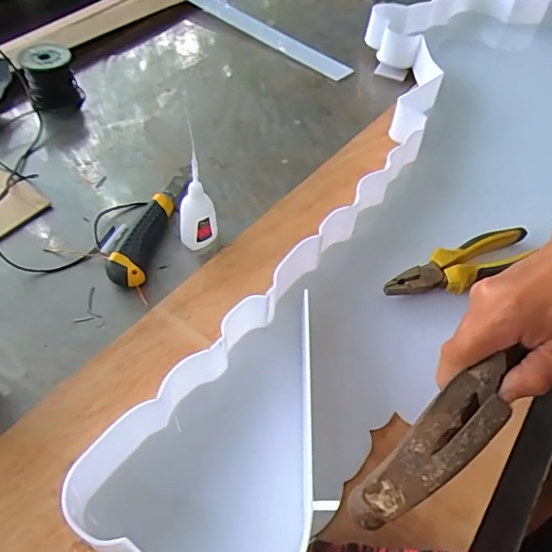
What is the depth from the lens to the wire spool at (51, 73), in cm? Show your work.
Opposite edges: (39, 43), (60, 110)
Physical span parallel to the image plane ≈ 9.9 cm
Span in pixels = √((60 − 39)² + (110 − 43)²) = 70 px
Focal length ≈ 500 px
Depth = focal length × physical span / span in pixels = 500 × 9.9 / 70 = 70.7 cm
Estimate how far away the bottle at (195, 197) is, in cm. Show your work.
Opposite edges: (186, 104), (186, 247)
Physical span parallel to the image plane ≈ 15.1 cm
Span in pixels = 247 − 104 = 143 px
Depth = focal length × physical span / span in pixels = 500 × 15.1 / 143 = 52.8 cm
